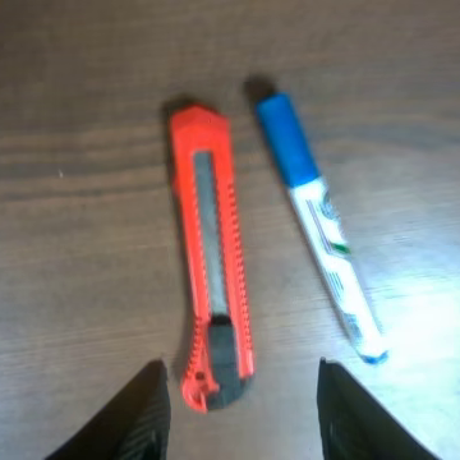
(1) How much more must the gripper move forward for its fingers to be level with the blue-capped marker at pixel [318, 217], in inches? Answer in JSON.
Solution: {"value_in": 3.8}
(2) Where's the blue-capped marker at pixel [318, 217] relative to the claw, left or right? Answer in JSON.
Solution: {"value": "right"}
